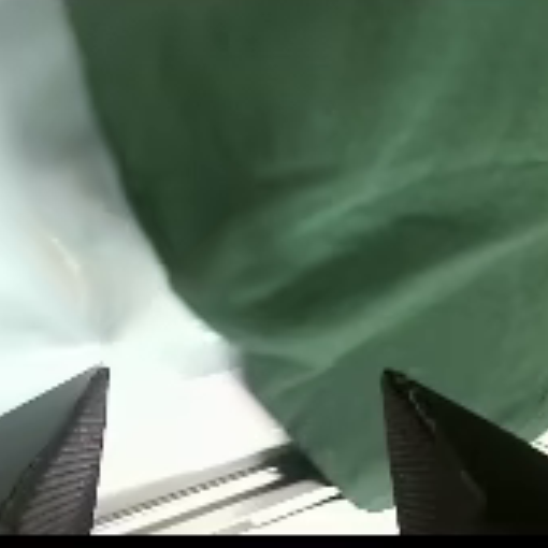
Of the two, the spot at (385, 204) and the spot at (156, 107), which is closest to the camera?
Between the spot at (385, 204) and the spot at (156, 107), the one closer to the camera is the spot at (156, 107).
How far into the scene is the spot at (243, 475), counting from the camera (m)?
The spot at (243, 475) sits 0.266 meters from the camera.
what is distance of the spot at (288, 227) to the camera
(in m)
The spot at (288, 227) appears at a camera distance of 0.191 meters.
